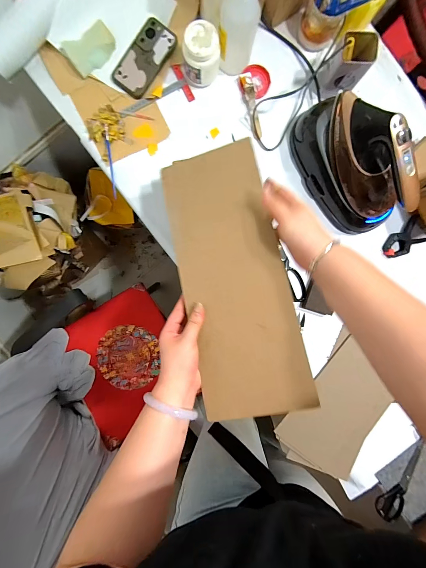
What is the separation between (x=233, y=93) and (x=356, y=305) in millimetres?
569

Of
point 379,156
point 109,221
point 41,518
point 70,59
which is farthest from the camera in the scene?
point 109,221

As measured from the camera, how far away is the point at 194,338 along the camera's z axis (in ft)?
1.36

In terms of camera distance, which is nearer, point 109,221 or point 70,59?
point 70,59

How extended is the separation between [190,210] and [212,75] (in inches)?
14.68

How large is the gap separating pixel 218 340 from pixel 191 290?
93mm

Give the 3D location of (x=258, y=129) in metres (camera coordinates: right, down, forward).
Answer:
(0.105, -0.358, 0.626)

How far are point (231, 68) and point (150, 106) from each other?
0.20 meters

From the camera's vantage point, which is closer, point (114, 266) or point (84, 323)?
point (84, 323)

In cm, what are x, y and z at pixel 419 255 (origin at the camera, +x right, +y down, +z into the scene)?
(53.9, -7.4, 70.5)

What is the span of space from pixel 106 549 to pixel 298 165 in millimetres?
738

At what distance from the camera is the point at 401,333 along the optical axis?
291mm

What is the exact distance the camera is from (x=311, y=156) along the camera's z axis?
1.983 feet

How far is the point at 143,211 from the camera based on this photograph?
0.64 meters

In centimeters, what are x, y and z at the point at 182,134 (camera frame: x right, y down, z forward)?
(-7.1, -34.6, 62.6)

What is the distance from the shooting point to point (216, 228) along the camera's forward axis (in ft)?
1.46

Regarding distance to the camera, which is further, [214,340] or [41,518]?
[41,518]

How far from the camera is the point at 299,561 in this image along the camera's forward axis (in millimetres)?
206

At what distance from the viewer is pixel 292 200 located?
39.4 cm

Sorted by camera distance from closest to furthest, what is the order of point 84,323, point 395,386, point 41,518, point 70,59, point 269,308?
point 395,386 → point 269,308 → point 70,59 → point 41,518 → point 84,323

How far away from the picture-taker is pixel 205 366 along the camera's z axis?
1.412 ft

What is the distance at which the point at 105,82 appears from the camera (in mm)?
604

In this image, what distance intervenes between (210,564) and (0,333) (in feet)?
4.13
